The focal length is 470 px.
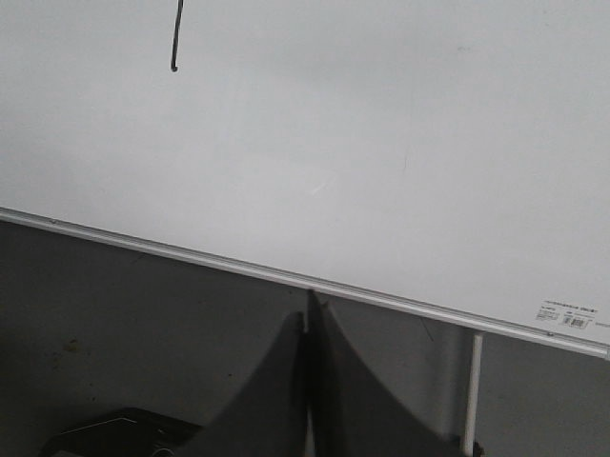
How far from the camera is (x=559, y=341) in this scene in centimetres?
45.4

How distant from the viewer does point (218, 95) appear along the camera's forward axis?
394 mm

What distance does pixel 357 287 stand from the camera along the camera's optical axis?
47.1 centimetres

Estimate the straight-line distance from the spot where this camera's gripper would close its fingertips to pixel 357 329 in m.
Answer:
1.080

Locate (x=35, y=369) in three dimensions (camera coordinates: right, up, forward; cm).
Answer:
(-63.6, -36.3, 113.0)

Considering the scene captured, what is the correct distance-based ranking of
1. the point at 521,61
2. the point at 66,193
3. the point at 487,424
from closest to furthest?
the point at 521,61 < the point at 66,193 < the point at 487,424

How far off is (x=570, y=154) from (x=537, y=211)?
5.3cm

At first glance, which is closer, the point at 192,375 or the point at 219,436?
the point at 219,436

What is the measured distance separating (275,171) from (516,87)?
0.661 feet

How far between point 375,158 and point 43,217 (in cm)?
37.0

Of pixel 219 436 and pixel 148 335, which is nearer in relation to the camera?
pixel 219 436

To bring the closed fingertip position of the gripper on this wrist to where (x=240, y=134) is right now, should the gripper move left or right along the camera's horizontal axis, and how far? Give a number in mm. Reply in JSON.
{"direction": "left", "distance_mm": 57}

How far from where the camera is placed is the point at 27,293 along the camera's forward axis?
3.924 feet

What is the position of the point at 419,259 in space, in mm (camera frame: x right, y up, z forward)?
(109, -39, 436)

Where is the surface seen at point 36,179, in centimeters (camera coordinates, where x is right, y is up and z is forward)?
(-27.5, 4.0, 49.1)

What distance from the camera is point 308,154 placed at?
404 millimetres

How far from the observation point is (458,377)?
1.112 metres

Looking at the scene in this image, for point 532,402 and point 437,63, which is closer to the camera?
point 437,63

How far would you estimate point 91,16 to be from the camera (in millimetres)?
382

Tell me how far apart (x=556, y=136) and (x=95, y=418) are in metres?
1.095

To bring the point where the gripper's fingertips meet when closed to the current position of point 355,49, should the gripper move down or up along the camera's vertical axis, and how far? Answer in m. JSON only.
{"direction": "up", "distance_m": 0.156}

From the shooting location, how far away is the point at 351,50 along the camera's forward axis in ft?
1.142

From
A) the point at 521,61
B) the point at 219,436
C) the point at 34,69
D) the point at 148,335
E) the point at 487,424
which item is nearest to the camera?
the point at 219,436

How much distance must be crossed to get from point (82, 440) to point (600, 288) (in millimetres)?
947

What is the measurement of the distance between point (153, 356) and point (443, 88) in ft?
3.322

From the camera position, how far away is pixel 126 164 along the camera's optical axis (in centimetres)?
45.5

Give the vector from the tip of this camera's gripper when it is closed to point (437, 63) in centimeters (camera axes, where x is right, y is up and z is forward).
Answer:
(9.4, 14.3, 22.2)
